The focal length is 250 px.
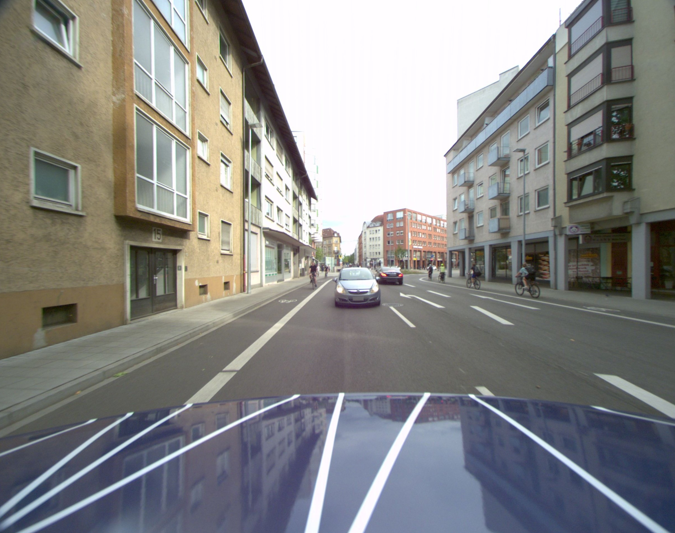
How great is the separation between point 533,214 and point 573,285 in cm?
559

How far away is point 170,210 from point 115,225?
5.57 feet

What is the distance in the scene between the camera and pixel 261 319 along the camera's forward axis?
814 cm

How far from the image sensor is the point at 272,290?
620 inches

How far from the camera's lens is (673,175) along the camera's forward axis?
974 centimetres

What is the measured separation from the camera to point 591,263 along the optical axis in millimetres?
16207

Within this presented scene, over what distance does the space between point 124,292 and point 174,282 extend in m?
2.07

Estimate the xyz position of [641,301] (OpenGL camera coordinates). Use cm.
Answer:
(1337, -156, -1089)

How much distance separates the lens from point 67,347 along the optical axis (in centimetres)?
492

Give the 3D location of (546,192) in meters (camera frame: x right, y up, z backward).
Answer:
(13.64, 4.85, -16.31)

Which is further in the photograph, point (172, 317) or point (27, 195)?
point (172, 317)

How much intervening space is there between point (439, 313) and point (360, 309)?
114 inches

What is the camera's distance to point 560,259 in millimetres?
15001

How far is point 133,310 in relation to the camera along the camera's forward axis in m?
6.62

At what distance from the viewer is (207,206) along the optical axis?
996 centimetres

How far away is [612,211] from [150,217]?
18.1 metres

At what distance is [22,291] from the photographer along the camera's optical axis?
14.0ft

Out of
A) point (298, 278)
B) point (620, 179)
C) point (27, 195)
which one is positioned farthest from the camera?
point (298, 278)

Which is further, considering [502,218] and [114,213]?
[502,218]

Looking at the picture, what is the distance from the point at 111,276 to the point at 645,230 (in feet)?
63.1

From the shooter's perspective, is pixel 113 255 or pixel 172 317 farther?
pixel 172 317

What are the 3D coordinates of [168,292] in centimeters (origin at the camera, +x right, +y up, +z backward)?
(-544, -82, -826)

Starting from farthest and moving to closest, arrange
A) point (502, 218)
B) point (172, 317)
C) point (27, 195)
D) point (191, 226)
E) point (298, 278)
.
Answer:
point (298, 278) > point (502, 218) > point (191, 226) > point (172, 317) > point (27, 195)
